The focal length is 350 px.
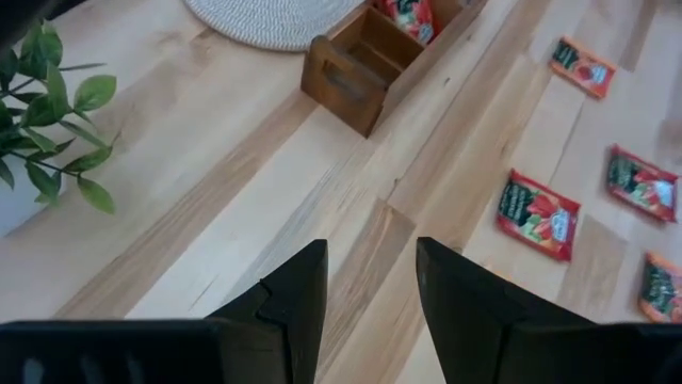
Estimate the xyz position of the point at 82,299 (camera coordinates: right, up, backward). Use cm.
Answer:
(-17.0, -6.8, -22.3)

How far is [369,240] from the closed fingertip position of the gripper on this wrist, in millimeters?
168

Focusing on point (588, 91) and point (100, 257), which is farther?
point (588, 91)

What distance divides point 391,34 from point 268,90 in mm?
125

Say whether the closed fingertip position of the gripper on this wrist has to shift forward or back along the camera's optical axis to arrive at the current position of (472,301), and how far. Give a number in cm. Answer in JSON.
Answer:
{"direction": "back", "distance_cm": 4.1}

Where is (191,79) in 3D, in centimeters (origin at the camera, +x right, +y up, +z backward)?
(-13.2, 10.1, -29.9)

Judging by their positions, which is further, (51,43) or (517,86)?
(517,86)

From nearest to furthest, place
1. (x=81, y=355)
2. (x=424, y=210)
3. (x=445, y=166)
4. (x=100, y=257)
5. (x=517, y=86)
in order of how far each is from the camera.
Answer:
(x=81, y=355)
(x=100, y=257)
(x=424, y=210)
(x=445, y=166)
(x=517, y=86)

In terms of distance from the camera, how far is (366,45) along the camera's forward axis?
33.8 centimetres

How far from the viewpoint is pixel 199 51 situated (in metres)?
0.311

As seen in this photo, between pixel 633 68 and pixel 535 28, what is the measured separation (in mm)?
134

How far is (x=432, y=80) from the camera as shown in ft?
1.157

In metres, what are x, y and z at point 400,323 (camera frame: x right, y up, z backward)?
(0.043, -0.096, -0.257)

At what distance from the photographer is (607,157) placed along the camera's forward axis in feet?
1.181

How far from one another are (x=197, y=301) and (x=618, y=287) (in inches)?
13.86

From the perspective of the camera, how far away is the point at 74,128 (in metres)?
0.183

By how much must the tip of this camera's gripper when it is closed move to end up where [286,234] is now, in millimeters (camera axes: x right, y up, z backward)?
(-54, -11, -156)

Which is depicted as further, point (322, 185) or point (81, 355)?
point (322, 185)

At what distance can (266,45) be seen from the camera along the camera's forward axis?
320 mm

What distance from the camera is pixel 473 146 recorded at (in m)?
0.332

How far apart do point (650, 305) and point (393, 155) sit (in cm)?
26.1

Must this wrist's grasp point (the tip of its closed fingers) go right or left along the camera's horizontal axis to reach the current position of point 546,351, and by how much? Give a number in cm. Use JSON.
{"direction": "right", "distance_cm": 1.9}

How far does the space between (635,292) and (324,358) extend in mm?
284

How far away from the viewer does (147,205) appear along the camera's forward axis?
25.3 cm

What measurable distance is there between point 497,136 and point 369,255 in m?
0.183

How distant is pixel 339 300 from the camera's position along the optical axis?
10.04 inches

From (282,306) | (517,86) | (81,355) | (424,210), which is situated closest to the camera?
(81,355)
